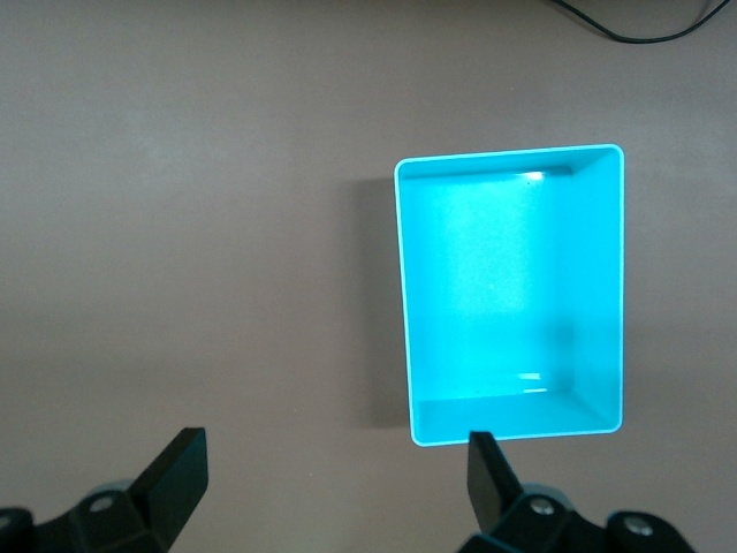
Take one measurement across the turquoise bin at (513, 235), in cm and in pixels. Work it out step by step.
True size ≈ 25.3 cm
Opposite edges: (403, 302), (622, 288)
Size in pixels = √((622 − 403)² + (302 − 288)²) = 219 px
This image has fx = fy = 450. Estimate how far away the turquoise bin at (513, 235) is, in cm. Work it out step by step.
Distance = focal length × true size / size in pixels = 450 × 25.3 / 219 = 52.0 cm
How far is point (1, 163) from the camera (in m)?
0.565
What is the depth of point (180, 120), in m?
0.558
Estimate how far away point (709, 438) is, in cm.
61.2
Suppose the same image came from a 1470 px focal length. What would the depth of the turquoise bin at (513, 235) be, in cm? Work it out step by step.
Distance = focal length × true size / size in pixels = 1470 × 25.3 / 219 = 169.8 cm
